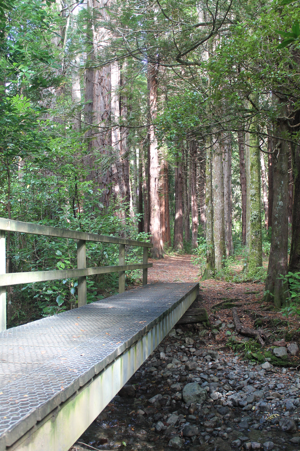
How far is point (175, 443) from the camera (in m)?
3.707
